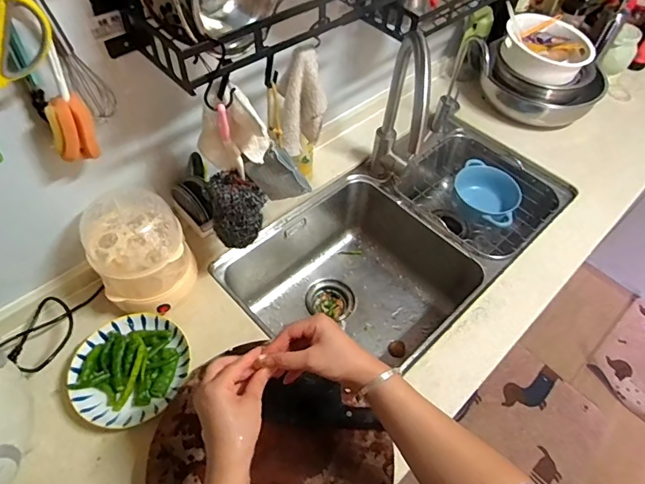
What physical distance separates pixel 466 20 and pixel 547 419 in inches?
49.49

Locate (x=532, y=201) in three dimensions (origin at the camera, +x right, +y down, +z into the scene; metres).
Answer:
(0.488, -0.094, 1.018)

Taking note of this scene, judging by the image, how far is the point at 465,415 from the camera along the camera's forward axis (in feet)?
4.738

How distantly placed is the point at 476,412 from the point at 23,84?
148.7 cm

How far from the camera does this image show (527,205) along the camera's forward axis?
1029 mm

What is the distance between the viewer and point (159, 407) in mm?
641

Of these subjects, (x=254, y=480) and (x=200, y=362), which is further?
(x=200, y=362)

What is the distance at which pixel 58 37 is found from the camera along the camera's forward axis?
1.658 feet

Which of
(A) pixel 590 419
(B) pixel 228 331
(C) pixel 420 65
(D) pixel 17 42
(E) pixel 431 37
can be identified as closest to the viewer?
(D) pixel 17 42

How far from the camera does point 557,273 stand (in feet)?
2.732

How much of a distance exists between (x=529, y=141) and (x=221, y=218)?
2.620 ft

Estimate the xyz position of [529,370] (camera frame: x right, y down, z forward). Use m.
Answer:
(0.745, 0.464, 1.580)

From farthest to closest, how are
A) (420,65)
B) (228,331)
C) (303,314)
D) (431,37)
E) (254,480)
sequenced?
(431,37)
(303,314)
(228,331)
(420,65)
(254,480)

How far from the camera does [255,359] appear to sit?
0.520m

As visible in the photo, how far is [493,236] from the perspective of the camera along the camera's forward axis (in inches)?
41.70

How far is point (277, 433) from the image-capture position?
0.596 meters

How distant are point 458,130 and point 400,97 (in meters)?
0.305

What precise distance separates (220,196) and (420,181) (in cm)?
59.8

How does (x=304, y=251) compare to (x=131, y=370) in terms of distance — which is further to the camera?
(x=304, y=251)

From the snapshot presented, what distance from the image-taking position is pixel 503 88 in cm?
105.2

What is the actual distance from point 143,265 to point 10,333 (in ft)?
0.852

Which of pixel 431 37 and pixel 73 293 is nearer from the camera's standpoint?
pixel 73 293

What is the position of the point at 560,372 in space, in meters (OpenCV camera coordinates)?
(0.864, 0.475, 1.594)
